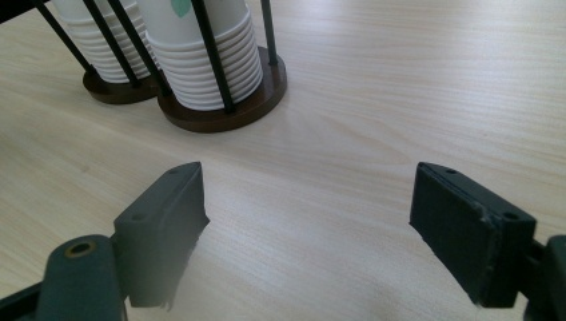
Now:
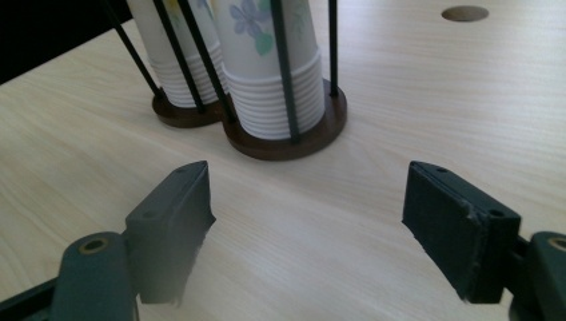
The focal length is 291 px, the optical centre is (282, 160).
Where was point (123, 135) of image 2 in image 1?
[51, 115]
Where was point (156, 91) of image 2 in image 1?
[87, 67]
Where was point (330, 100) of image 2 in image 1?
[269, 69]
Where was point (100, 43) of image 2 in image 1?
[30, 18]
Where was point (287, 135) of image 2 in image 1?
[221, 105]
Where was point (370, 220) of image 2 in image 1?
[302, 185]
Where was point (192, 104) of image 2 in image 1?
[125, 79]
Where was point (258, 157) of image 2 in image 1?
[193, 129]
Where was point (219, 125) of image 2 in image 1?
[154, 99]
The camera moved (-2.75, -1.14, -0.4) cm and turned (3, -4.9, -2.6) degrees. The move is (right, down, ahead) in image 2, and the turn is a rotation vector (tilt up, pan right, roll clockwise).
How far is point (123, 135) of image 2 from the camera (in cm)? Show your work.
Same point in image 1: (51, 115)
Lens distortion: small
With the camera's turn undone = (51, 115) rotated by (-3, 4.9, 2.6) degrees = (92, 124)
Parallax in x = 92 - 123 = -31 px
Pixels from centre = 92 - 282 = -190 px
Depth = (focal length * move right - pixels from centre * move ahead) / parallax = (291 * (-2.75) - (-190) * (-0.4)) / (-31) = (-800.25 - 76) / (-31) = -876.25 / (-31) = 28.3 cm
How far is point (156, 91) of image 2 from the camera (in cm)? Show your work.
Same point in image 1: (87, 67)
Lens distortion: small
With the camera's turn undone = (87, 67) rotated by (-3, 4.9, 2.6) degrees = (127, 80)
Parallax in x = 127 - 156 = -29 px
Pixels from centre = 127 - 282 = -155 px
Depth = (focal length * move right - pixels from centre * move ahead) / parallax = (291 * (-2.75) - (-155) * (-0.4)) / (-29) = (-800.25 - 62) / (-29) = -862.25 / (-29) = 29.7 cm
